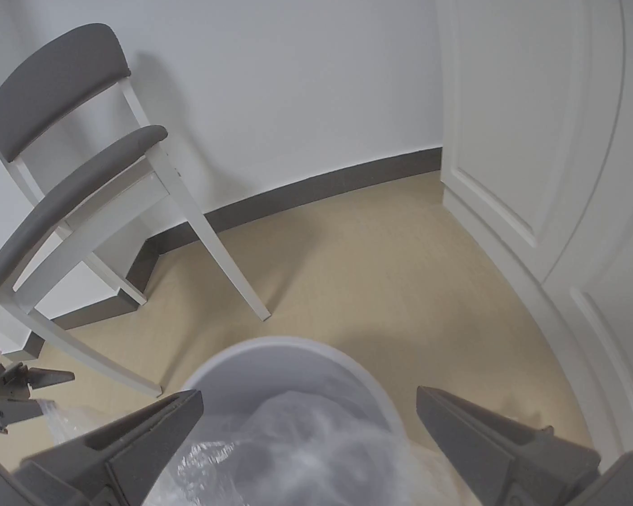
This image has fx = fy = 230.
The actual distance between the spot at (430, 227) and the spot at (201, 208) is close to 760 millimeters.
Relative to the camera, the spot at (161, 247) sits at a depth of 841 millimeters.
Along the camera's viewing axis, the spot at (430, 227) is 618 millimeters out.
Relative to the camera, the spot at (479, 215) sits at a depth of 481 millimeters.
From the camera's viewpoint, the farther of the spot at (219, 78) and the spot at (201, 208) is the spot at (201, 208).
Comparing the spot at (279, 133) with the spot at (302, 303), the nearer to the camera is the spot at (302, 303).
